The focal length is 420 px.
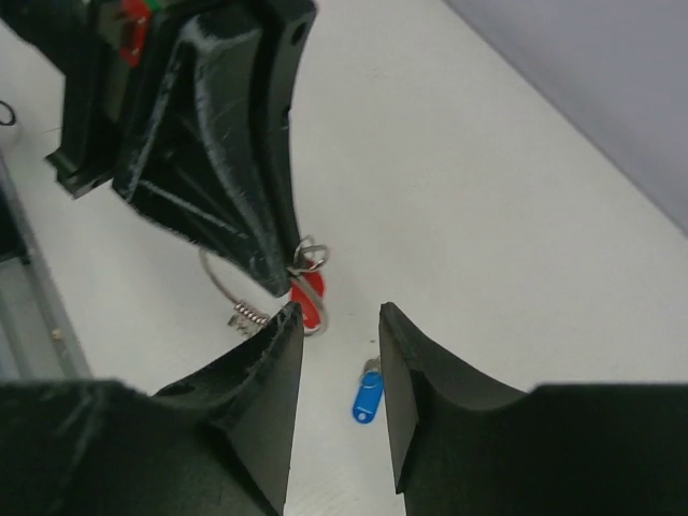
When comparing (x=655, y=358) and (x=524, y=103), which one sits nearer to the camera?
(x=655, y=358)

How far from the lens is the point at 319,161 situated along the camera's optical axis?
511 mm

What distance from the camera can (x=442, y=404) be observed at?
0.210 ft

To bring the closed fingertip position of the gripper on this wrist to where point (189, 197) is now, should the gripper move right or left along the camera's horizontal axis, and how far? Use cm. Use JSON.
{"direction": "left", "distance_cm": 6.2}

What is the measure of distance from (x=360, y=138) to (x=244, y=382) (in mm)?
499

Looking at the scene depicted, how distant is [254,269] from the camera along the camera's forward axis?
190mm

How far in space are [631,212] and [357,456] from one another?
492 mm

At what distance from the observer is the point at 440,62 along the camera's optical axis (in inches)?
25.41

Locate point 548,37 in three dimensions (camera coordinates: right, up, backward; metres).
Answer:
(0.312, 0.344, -0.636)

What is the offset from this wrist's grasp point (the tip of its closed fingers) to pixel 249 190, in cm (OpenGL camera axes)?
(-3.5, 4.4, -0.9)

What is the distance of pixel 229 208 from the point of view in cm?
16.8

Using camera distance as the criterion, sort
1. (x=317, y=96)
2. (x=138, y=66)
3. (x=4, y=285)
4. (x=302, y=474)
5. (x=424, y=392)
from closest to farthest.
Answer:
(x=424, y=392) < (x=138, y=66) < (x=302, y=474) < (x=4, y=285) < (x=317, y=96)

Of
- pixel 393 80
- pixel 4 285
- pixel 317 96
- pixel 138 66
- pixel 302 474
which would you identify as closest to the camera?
pixel 138 66

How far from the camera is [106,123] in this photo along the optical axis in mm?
148

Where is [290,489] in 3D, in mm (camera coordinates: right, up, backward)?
(-46, -190, -345)

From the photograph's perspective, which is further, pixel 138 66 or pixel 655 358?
pixel 655 358

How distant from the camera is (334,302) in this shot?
16.88 inches

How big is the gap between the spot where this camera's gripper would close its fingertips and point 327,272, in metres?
0.29

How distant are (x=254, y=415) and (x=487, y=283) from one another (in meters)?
0.44

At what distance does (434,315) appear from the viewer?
17.41 inches

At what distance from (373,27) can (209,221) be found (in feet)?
1.98

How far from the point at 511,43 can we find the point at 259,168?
0.69 m

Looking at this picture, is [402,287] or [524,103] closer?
[402,287]

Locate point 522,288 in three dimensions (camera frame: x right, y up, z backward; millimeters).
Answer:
(203, -32, -477)

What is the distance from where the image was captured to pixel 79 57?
4.75 inches

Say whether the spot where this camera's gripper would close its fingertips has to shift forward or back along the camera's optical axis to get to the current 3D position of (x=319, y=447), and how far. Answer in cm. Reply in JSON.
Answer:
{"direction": "forward", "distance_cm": 21.4}

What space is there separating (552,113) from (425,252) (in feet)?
1.15
